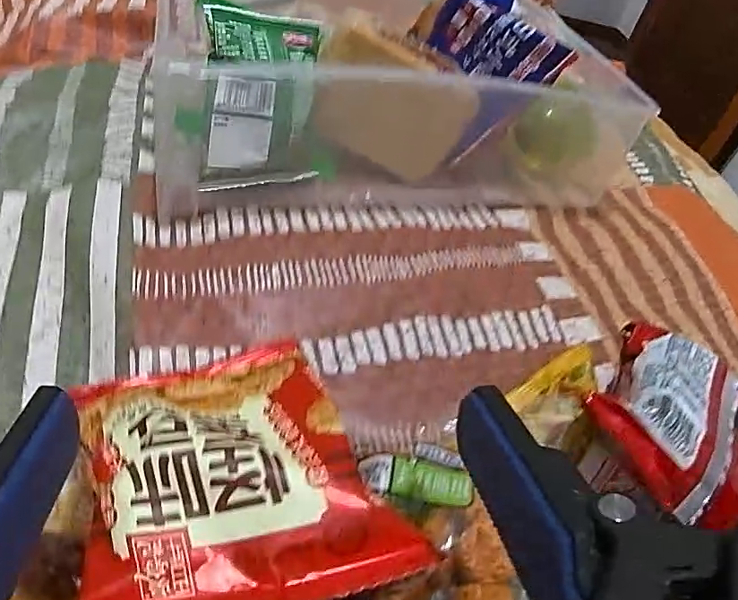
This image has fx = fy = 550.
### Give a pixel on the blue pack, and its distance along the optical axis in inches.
(502, 36), 10.0 inches

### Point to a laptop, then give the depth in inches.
I don't see a laptop.

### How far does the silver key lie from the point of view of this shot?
I don't see a silver key.

